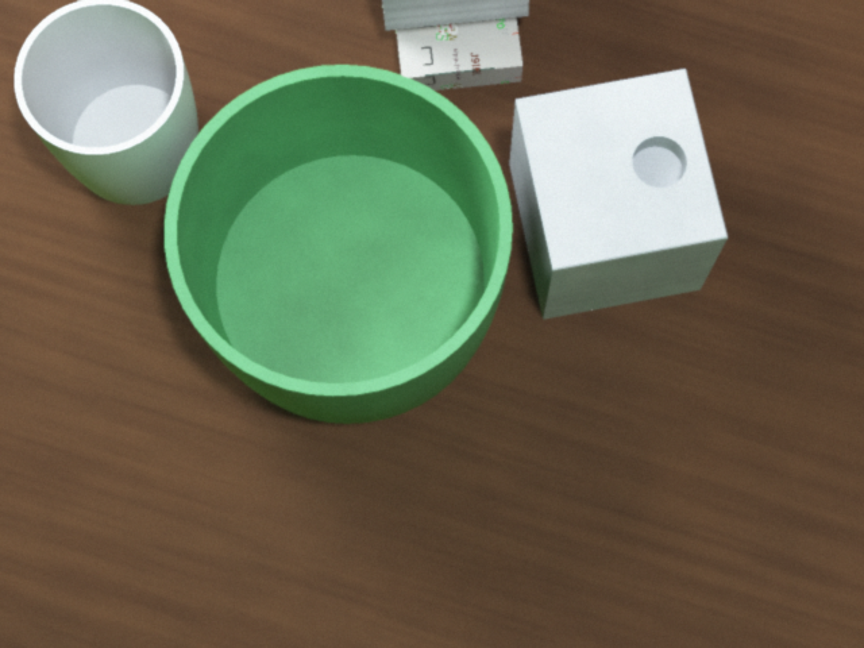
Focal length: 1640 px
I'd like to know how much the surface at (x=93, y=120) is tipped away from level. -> 0 degrees
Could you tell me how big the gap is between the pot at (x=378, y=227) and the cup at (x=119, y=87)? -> 1.3 centimeters
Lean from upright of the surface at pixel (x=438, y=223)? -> 90 degrees
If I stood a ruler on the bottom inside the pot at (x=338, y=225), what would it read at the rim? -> 6.5 centimeters
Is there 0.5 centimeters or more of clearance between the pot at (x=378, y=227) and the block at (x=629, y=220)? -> Yes
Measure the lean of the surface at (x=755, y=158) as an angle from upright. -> 90 degrees
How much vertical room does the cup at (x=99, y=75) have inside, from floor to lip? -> 6.1 centimeters
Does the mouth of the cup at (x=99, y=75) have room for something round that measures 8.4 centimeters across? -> No
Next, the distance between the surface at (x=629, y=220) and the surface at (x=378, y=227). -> 10.8 centimeters
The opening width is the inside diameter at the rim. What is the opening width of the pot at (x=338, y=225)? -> 10.7 centimeters
